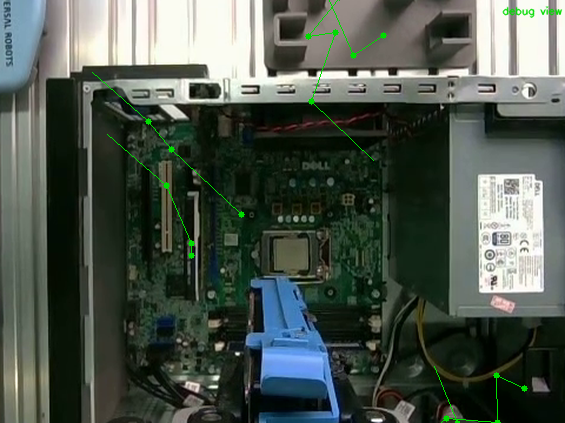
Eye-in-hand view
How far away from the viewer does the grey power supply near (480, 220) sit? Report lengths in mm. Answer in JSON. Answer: {"result_mm": 310}
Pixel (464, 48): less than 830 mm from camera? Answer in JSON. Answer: {"result": true}
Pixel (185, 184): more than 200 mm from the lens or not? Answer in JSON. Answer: {"result": true}
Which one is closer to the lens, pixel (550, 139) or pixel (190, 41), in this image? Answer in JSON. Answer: {"result": "pixel (550, 139)"}
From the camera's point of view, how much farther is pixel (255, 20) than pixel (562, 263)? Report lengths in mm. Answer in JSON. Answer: {"result_mm": 143}
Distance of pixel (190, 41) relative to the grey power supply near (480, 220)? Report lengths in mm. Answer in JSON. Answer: {"result_mm": 313}
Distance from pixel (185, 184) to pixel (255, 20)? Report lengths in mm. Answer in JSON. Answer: {"result_mm": 177}
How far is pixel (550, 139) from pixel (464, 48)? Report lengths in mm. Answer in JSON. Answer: {"result_mm": 188}
